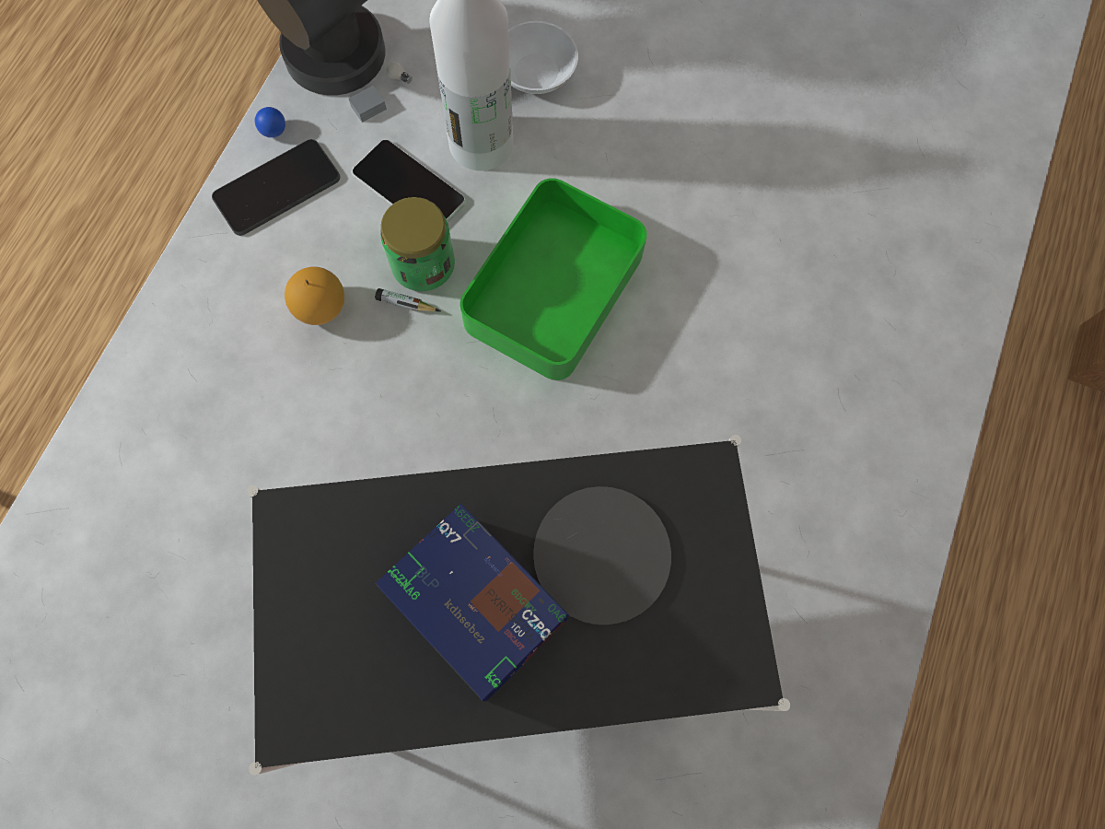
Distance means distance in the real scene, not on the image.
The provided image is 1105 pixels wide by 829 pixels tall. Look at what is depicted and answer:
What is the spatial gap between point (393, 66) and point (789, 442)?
73.7 centimetres

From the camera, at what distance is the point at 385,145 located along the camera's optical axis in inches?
47.61

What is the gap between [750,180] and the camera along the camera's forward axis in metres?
1.211

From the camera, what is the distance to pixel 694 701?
58.9 centimetres

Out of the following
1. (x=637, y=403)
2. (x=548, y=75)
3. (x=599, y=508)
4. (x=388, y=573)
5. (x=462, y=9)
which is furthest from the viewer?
(x=548, y=75)

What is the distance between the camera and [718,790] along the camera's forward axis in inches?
38.39

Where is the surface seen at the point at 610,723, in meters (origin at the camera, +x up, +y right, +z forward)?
(-0.202, 0.038, 0.584)

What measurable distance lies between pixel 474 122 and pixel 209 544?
60.2 cm

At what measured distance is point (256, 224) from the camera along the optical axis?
1170mm

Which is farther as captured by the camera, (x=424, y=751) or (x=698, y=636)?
(x=424, y=751)

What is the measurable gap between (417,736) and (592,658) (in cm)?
12.4

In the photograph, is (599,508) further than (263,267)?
No

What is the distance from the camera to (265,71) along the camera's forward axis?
2.266 m

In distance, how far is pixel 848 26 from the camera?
129.2 cm

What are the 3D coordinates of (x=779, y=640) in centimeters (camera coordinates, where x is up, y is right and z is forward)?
(-26.0, 26.1, 102.5)

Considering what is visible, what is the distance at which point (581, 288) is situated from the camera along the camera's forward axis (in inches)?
45.43

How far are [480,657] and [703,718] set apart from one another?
53.0 cm
